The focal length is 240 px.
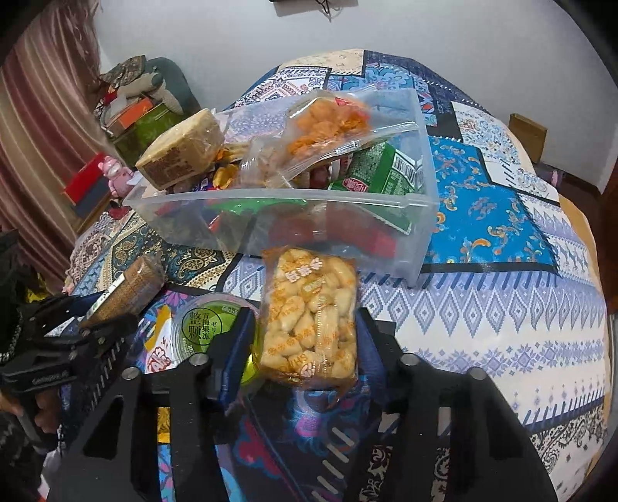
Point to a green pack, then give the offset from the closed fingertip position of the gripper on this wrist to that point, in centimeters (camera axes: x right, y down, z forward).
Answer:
[383,170], offset (5.1, -9.2, 1.1)

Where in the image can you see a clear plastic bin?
[294, 223]

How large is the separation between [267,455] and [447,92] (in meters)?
0.574

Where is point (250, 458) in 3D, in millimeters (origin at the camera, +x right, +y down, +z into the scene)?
(-29, 113, 96)

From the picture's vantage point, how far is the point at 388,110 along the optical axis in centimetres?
18.5

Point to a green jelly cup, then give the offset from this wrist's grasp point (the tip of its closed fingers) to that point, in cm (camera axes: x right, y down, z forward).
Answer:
(204, 325), offset (-5.6, 0.3, -0.6)

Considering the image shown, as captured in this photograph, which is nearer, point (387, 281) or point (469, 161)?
point (387, 281)

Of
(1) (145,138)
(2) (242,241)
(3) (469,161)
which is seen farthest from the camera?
(1) (145,138)

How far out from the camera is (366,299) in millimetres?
145

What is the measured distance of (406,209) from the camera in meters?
0.094

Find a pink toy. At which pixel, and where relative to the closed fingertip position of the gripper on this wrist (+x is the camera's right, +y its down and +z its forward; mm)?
(115, 173), offset (-794, -388, 610)

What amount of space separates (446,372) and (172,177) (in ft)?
0.766

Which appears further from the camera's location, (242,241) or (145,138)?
(145,138)

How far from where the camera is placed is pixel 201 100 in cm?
128.9

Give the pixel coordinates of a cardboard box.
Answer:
[526,133]

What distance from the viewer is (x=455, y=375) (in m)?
0.066

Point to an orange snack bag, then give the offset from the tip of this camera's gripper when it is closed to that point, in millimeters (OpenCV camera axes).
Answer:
(328,123), offset (14, -112, -8)

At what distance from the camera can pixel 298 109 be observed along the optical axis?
133mm

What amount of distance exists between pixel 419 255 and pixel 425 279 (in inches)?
1.37

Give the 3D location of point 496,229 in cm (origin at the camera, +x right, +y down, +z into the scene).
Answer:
(15.3, -2.1, 14.1)

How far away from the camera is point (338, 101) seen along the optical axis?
119mm

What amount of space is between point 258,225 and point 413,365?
0.379 feet

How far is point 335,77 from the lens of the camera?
1.142 feet
